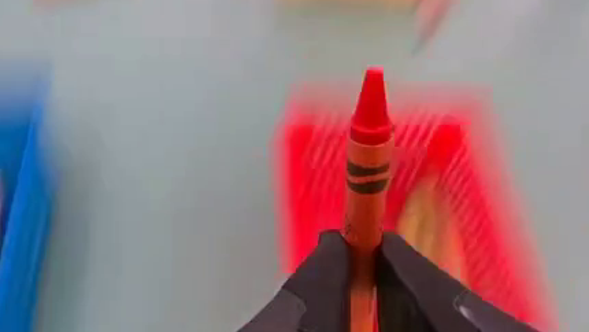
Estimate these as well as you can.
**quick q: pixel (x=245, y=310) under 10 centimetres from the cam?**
no

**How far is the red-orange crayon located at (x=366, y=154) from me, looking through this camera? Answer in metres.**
0.089 metres

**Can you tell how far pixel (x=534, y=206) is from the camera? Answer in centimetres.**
28.1 centimetres

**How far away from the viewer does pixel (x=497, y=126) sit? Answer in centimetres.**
31.1 centimetres

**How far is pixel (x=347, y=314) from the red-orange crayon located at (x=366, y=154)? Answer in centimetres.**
3.3 centimetres

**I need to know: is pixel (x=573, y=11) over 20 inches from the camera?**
no

